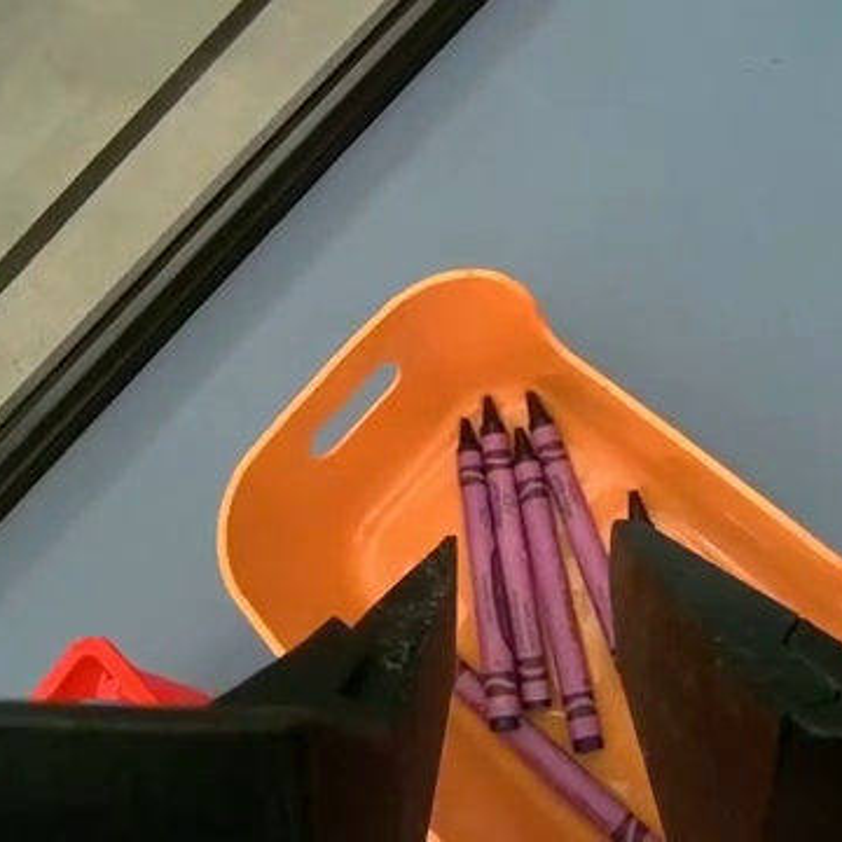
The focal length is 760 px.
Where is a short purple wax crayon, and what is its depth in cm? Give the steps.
Location: (499, 677)
Endpoints: (461, 432), (506, 728)
Size in pixels = √((506 - 461)² + (728 - 432)²) = 299 px
Actual size ≈ 8.6 cm
Distance from the camera = focal length · actual size / size in pixels = 760 · 8.6 / 299 = 21.9 cm
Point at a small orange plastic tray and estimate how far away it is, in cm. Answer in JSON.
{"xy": [337, 515], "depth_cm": 22.6}
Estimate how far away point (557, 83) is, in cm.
27.8
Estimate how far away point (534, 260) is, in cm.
25.8
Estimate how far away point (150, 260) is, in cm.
28.1
